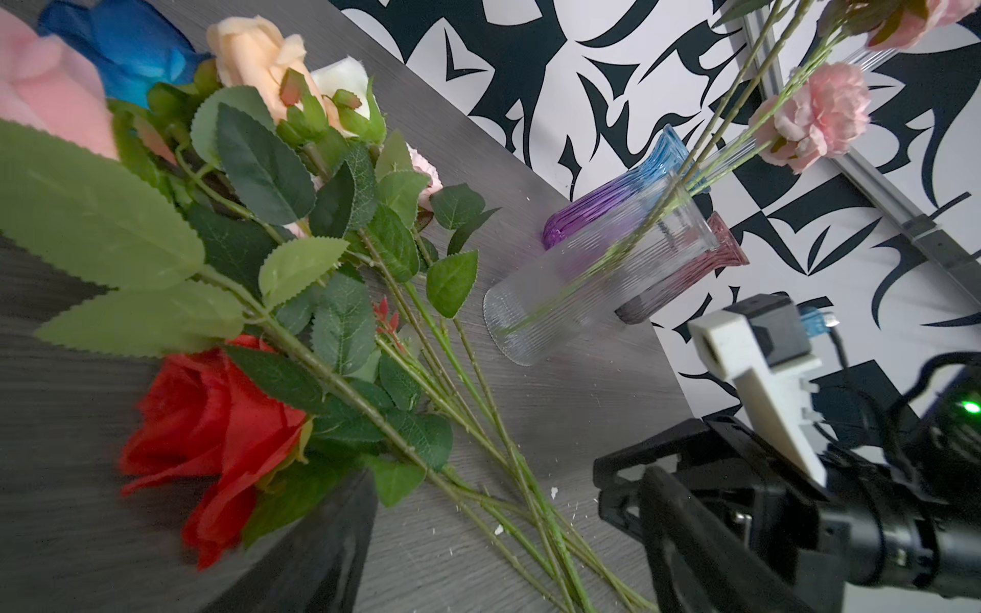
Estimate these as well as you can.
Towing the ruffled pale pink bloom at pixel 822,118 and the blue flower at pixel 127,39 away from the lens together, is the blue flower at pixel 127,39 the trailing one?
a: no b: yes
b
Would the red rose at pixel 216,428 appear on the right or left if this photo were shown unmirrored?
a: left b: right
a
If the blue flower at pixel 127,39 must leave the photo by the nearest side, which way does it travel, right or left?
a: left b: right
a
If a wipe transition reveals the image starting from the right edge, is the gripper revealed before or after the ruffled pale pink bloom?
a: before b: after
b
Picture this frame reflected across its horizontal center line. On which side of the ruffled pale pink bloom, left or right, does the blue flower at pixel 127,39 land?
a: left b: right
a
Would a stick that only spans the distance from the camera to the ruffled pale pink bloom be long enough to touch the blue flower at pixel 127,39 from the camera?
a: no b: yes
b
